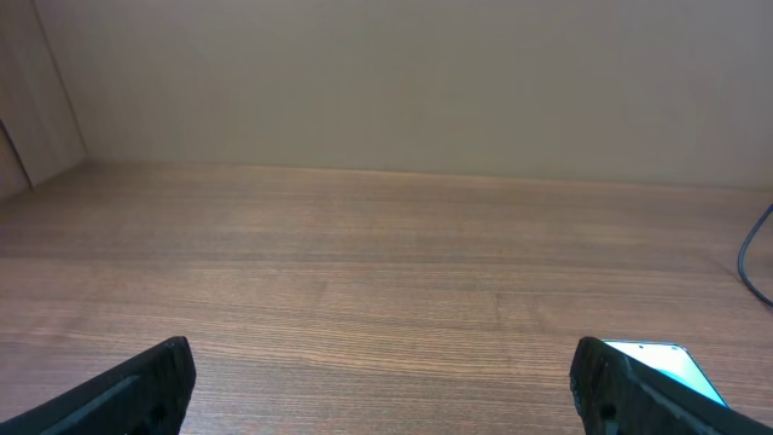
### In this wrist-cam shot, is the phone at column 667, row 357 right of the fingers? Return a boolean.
true

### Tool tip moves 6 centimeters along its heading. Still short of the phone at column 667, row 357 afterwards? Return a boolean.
true

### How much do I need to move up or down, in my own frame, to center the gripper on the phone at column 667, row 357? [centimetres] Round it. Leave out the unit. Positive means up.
-16

